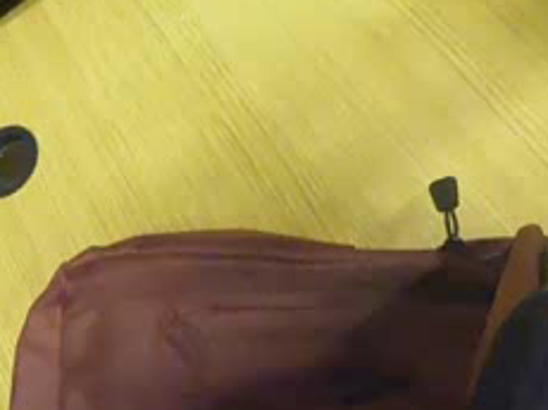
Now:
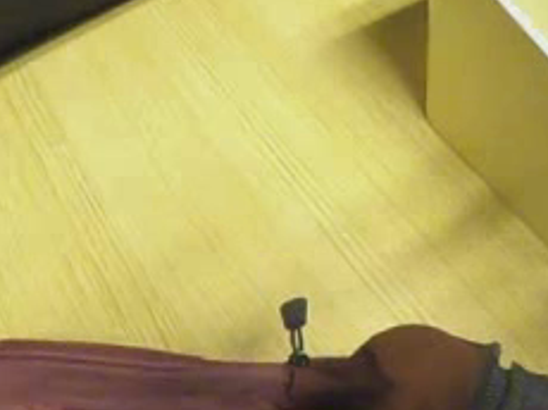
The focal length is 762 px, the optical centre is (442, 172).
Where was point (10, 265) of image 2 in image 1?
[139, 141]
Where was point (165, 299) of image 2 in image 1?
[309, 159]
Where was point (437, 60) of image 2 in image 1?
out of view
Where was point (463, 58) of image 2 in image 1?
out of view
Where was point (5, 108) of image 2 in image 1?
out of view
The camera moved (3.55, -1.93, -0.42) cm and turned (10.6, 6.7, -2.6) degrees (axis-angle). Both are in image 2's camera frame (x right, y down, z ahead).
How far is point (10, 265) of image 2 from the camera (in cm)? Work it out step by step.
In image 1: (139, 141)
Lens distortion: too large to triangulate
Depth ≈ 44.3 cm
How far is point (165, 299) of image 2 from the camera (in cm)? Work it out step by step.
In image 1: (309, 159)
Lens distortion: too large to triangulate
Depth ≈ 44.2 cm
